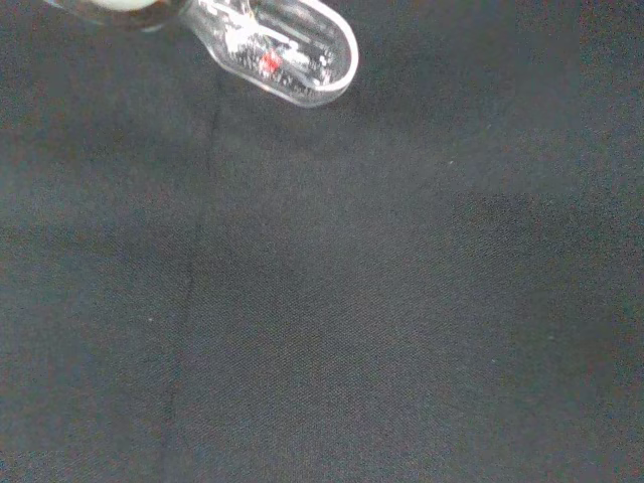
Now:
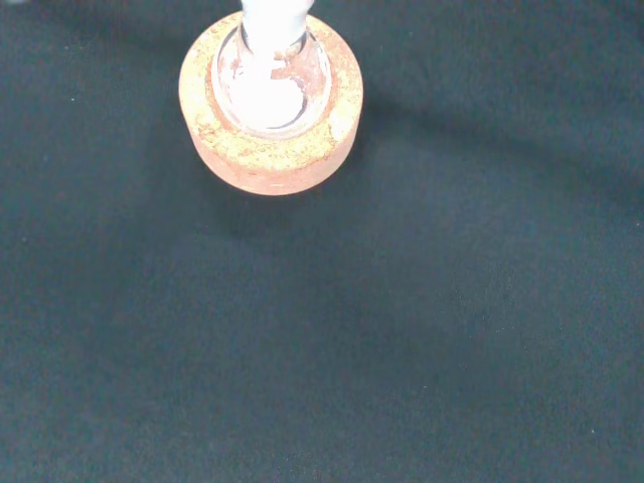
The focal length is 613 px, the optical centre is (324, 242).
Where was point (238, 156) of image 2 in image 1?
out of view
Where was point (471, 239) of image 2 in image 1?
out of view
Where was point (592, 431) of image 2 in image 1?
out of view
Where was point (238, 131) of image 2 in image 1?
out of view
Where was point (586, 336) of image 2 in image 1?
out of view
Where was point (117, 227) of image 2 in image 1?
out of view
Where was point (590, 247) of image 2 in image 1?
[70, 368]
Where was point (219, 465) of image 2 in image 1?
out of view
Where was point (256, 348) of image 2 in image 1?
out of view
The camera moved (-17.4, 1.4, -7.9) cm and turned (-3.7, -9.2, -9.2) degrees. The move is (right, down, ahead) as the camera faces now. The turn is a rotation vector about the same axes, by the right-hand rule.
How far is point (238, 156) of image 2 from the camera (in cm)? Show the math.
In image 1: out of view, so can't triangulate
Estimated depth ≈ 25.3 cm
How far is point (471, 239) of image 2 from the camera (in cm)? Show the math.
In image 1: out of view, so can't triangulate
Estimated depth ≈ 28.2 cm
